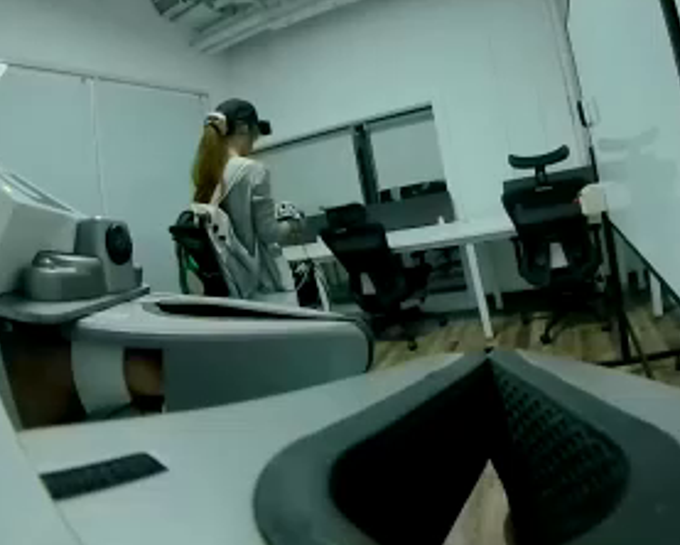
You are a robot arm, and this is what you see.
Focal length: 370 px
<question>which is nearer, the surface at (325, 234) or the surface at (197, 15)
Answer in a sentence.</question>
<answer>Of the surface at (325, 234) and the surface at (197, 15), the one in front from the camera's view is the surface at (325, 234).</answer>
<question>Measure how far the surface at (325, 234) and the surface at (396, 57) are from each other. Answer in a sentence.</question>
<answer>Between the surface at (325, 234) and the surface at (396, 57), the distance is 1.63 metres.</answer>
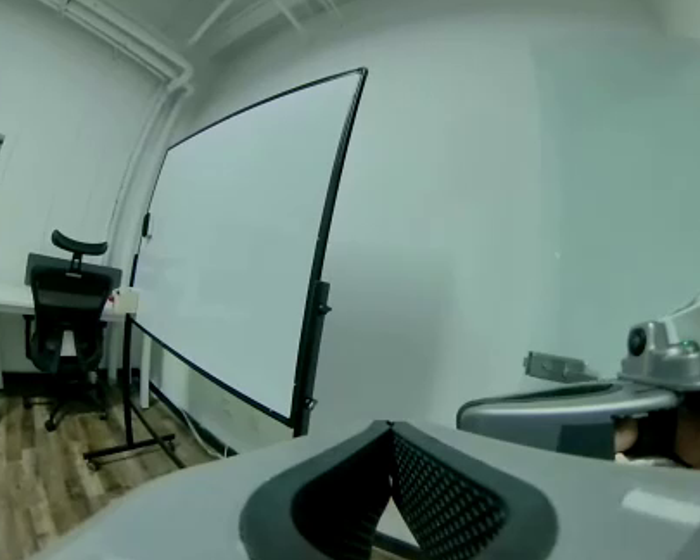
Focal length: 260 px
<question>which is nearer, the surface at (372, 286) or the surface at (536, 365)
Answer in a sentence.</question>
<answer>Of the surface at (372, 286) and the surface at (536, 365), the one in front from the camera's view is the surface at (536, 365).</answer>
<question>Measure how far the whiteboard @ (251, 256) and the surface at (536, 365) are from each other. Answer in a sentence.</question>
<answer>Between the whiteboard @ (251, 256) and the surface at (536, 365), the distance is 0.87 metres.</answer>
